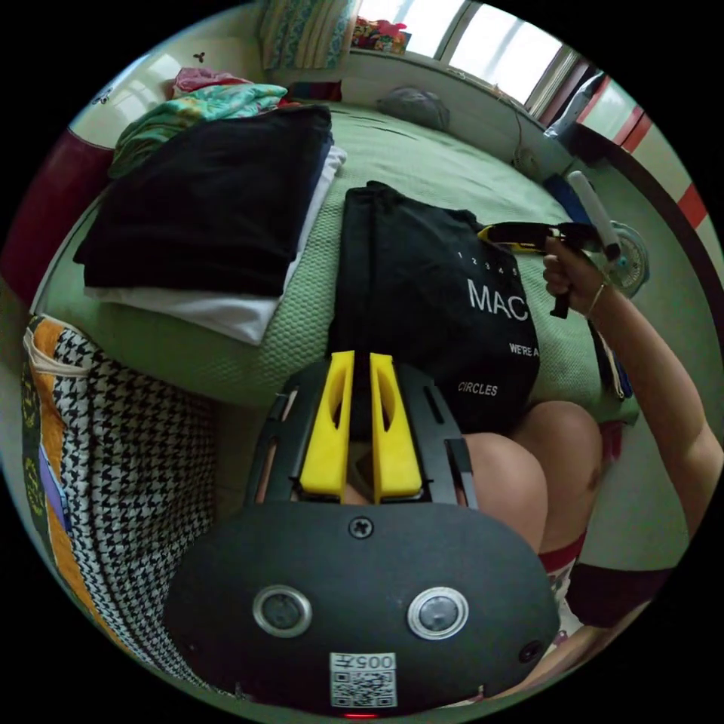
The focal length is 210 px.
Between the point at 261,194 and the point at 388,182, how far is it in cm? Answer: about 26.0 cm
Can you measure the point at 391,283 to the point at 256,271 in cm? Answer: about 14.8 cm
Camera-to-point at 388,182 range in cm? Answer: about 31.1 cm
Give me the depth of the point at 256,271. Use cm. Answer: about 18.8 cm
What's the distance to the point at 261,194 from the camera position in cm? Answer: about 17.6 cm
What depth would a depth sensor at the camera report for the point at 378,289 in cm? Answer: about 22.8 cm
Depth difference? the point at 501,219 vs. the point at 488,267. Use cm. Answer: about 10.3 cm
